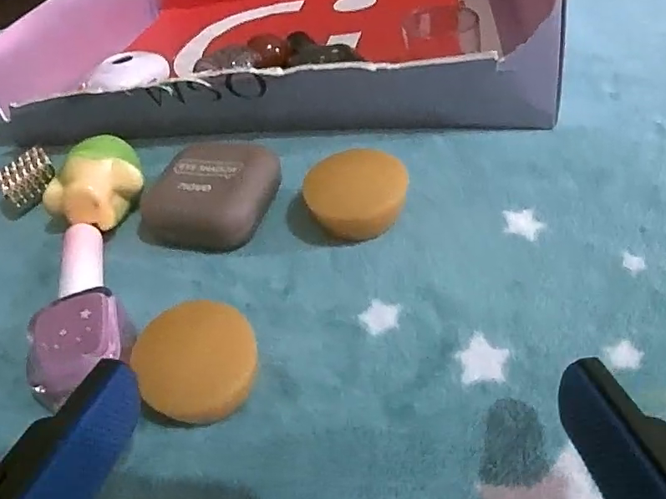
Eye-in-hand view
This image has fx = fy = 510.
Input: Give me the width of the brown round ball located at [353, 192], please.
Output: 37 millimetres
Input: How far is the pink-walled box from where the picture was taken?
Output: 282 millimetres
